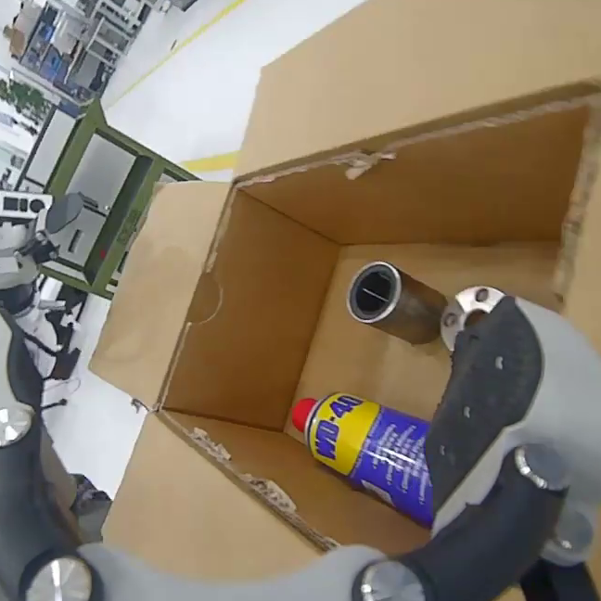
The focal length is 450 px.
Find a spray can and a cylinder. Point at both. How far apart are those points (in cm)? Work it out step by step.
Spray can: pixel (371, 443), depth ≈ 31.4 cm
Cylinder: pixel (388, 300), depth ≈ 35.5 cm
Offset across the image ≈ 10.4 cm
Depth offset = 35.5 − 31.4 = 4.1 cm
Distance = √(offset across the image² + depth offset²) = √(10.4² + 4.1²) = 11.2 cm
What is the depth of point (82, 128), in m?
1.616
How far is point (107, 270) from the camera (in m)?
1.834
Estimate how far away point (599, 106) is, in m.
0.173
